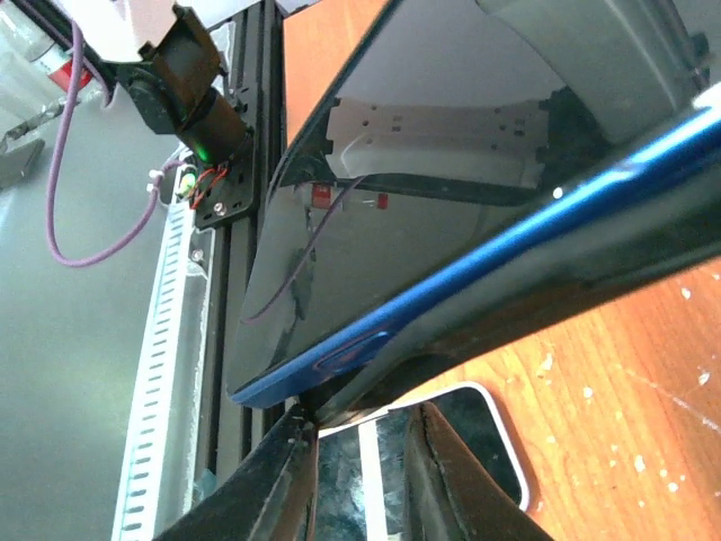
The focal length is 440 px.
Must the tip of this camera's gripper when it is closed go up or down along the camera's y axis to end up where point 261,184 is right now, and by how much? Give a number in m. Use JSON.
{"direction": "up", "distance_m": 0.117}

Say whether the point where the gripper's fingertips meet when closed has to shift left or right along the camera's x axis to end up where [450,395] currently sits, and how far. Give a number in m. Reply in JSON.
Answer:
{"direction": "right", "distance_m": 0.052}

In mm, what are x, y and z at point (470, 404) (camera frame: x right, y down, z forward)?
(64, 79, 257)

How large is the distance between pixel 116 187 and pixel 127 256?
5.23 inches

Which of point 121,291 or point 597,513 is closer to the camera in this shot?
point 597,513

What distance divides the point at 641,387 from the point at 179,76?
0.40 meters

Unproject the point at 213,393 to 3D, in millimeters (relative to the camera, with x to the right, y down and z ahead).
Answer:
(-115, 98, 344)

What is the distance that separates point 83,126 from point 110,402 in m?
0.50

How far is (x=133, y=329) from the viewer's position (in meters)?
0.42

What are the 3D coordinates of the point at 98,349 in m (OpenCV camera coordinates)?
(-0.253, 0.079, 0.424)

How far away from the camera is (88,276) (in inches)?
19.22

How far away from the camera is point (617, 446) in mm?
227

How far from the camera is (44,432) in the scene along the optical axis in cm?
40.1

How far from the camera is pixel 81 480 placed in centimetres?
35.8

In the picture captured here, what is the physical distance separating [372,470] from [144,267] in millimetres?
323

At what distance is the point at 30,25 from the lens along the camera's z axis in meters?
0.63

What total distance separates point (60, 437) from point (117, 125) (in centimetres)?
44.7

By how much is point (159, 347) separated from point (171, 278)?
7.1 cm

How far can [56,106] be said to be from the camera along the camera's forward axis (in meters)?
0.75

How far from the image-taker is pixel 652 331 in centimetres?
24.5

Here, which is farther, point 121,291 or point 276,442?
point 121,291

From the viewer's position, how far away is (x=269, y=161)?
453 millimetres

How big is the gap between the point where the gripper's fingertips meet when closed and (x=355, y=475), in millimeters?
193

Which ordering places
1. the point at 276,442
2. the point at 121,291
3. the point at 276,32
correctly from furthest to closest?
the point at 276,32
the point at 121,291
the point at 276,442

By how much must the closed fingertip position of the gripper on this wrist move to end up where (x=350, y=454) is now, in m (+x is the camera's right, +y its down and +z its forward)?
(-0.007, 0.083, 0.177)

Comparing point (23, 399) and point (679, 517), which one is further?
point (23, 399)

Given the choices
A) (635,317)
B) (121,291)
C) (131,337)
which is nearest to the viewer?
(635,317)
